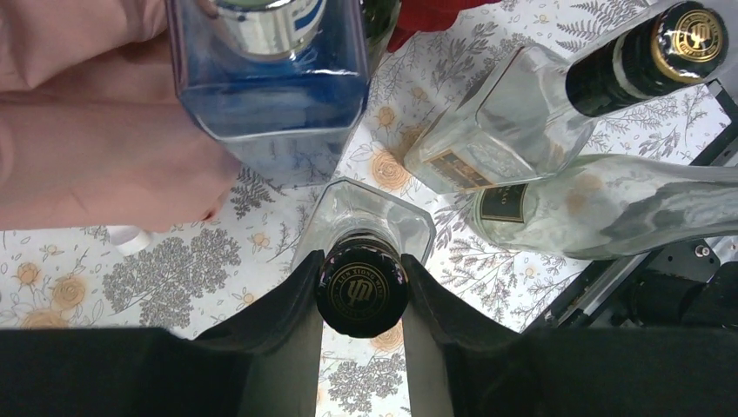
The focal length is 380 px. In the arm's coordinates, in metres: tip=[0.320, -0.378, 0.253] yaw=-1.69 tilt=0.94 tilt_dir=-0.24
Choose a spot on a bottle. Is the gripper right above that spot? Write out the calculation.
Bottle: at (270, 54)
Spot straight below the gripper: (365, 259)
Error right in the image ≈ -0.033 m
Error up in the image ≈ 0.057 m
Image right, in the arm's axes = (cos(yaw), sin(yaw)) = (cos(-1.69), sin(-1.69)) = (-0.119, -0.993)
Image up, in the arm's axes = (-sin(yaw), cos(yaw)) = (0.993, -0.119)
Move = error right · image right + error up · image up = -0.033 · (-0.119, -0.993) + 0.057 · (0.993, -0.119) = (0.061, 0.026) m
Goal = tip + move = (0.320, -0.378) + (0.061, 0.026) = (0.381, -0.352) m
Distance to move = √(0.061² + 0.026²) = 0.066 m
Lined up (within 0.02 m)? 0.066 ≥ 0.02, so no
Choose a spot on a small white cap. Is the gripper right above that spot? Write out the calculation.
Small white cap: at (131, 239)
Spot straight below the gripper: (365, 259)
Error right in the image ≈ -0.177 m
Error up in the image ≈ 0.004 m
Image right, in the arm's axes = (cos(yaw), sin(yaw)) = (cos(-1.69), sin(-1.69)) = (-0.119, -0.993)
Image up, in the arm's axes = (-sin(yaw), cos(yaw)) = (0.993, -0.119)
Move = error right · image right + error up · image up = -0.177 · (-0.119, -0.993) + 0.004 · (0.993, -0.119) = (0.025, 0.175) m
Goal = tip + move = (0.320, -0.378) + (0.025, 0.175) = (0.345, -0.203) m
Distance to move = √(0.025² + 0.175²) = 0.177 m
Lined up (within 0.02 m)? 0.177 ≥ 0.02, so no
